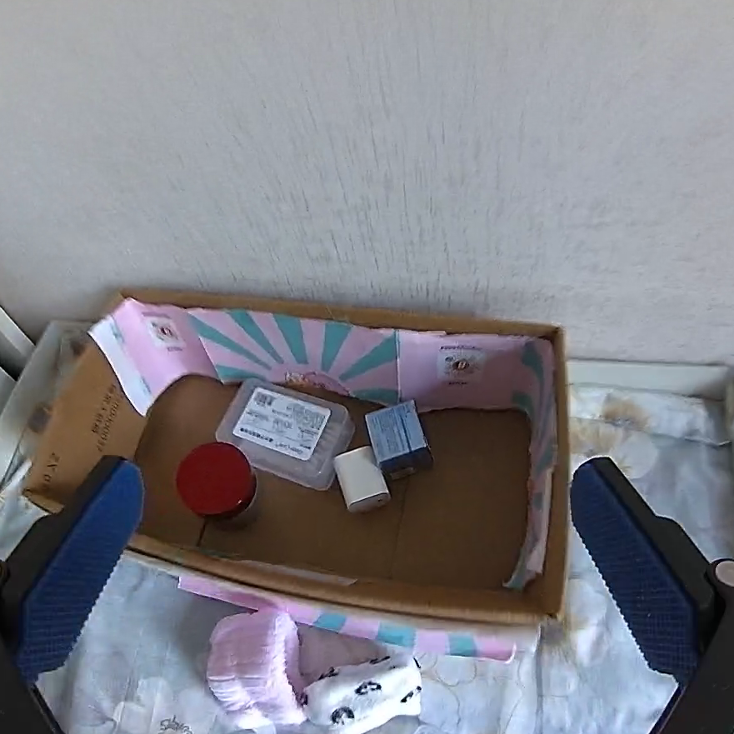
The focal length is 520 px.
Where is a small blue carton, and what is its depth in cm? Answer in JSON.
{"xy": [397, 439], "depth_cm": 32.8}
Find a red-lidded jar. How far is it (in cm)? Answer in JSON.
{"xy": [217, 486], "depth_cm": 31.9}
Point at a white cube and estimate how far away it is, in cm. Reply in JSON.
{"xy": [362, 481], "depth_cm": 32.7}
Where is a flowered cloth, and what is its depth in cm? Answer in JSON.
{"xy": [618, 681], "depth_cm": 23.1}
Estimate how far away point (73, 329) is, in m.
0.45
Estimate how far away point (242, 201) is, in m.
0.29
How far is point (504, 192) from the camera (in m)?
0.25
